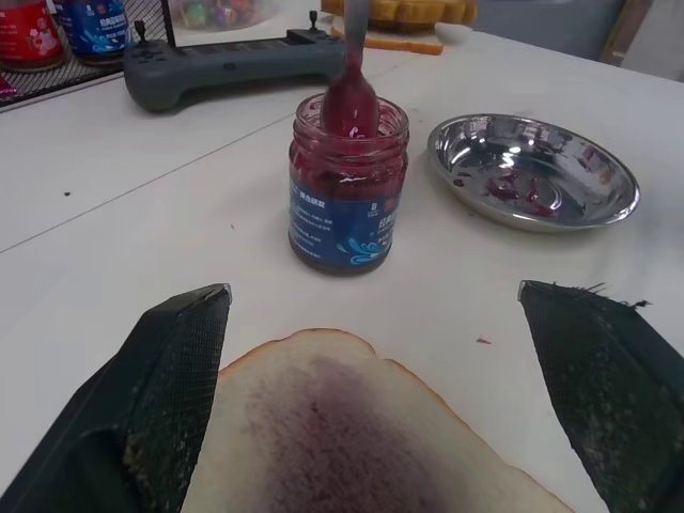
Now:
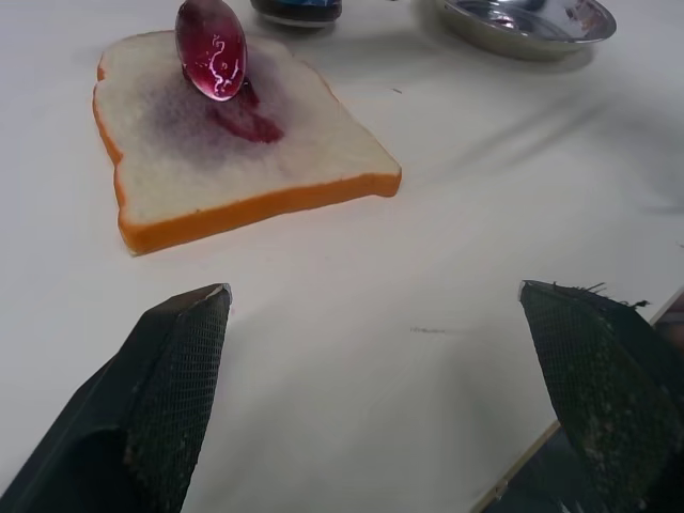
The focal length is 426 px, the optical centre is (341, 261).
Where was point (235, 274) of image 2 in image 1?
out of view
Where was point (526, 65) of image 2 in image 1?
[568, 238]
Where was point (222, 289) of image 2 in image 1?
on the gripper
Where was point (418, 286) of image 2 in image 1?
out of view
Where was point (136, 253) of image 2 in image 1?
out of view
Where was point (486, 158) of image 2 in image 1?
hidden
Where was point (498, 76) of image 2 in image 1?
[556, 268]
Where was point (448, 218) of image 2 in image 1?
out of view
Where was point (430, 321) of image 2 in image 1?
out of view
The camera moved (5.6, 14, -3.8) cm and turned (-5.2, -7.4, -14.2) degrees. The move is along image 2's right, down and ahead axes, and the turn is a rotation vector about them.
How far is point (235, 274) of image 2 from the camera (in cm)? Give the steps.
Same point in image 1: out of view, so can't triangulate
Depth ≈ 14.5 cm
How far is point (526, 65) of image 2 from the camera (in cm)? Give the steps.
Same point in image 1: (568, 238)
Lens distortion: small
Without the rotation = (568, 238) rotated by (5.2, 7.4, 14.2) degrees = (648, 265)
Disparity in y = 265 - 65 = 200 px
Pixels from centre = 265 - 261 = 4 px
Depth = (focal length * move down - pixels from centre * move ahead) / disparity = (426 * 14 - 4 * (-3.8)) / 200 = (5964 - (-15.2)) / 200 = 5979.2 / 200 = 29.9 cm
